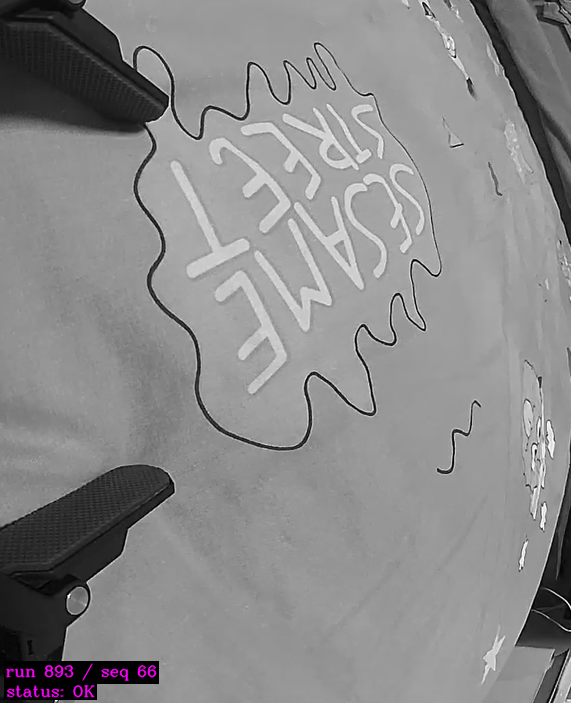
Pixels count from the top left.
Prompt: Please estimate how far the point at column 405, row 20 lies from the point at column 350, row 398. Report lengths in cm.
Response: Taking depth into account, the point at column 405, row 20 and the point at column 350, row 398 are 34.6 cm apart.

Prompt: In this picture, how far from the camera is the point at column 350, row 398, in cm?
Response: In this image, the depth of the point at column 350, row 398 is roughly 14.9 cm.

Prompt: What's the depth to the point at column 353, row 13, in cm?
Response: The point at column 353, row 13 has a depth from the camera of 20.0 cm.

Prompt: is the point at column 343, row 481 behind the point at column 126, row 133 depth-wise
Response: yep

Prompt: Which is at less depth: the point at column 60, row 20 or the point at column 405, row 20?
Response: When the point at column 60, row 20 and the point at column 405, row 20 are compared by distance to the camera, the closer is the point at column 60, row 20.

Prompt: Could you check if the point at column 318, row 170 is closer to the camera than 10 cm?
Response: nope

